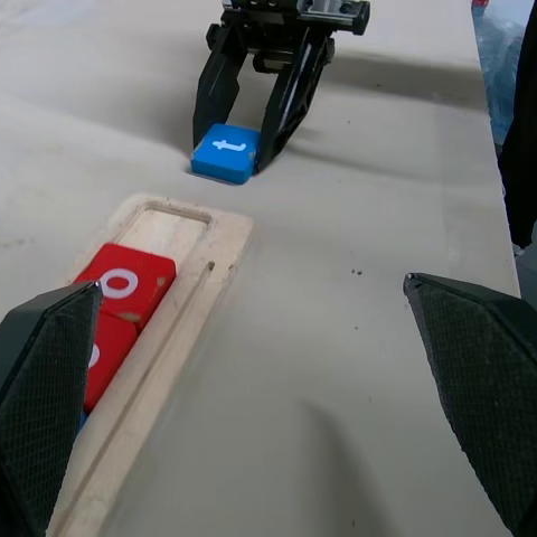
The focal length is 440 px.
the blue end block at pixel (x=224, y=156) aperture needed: 31 millimetres.
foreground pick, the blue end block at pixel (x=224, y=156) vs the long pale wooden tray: The long pale wooden tray.
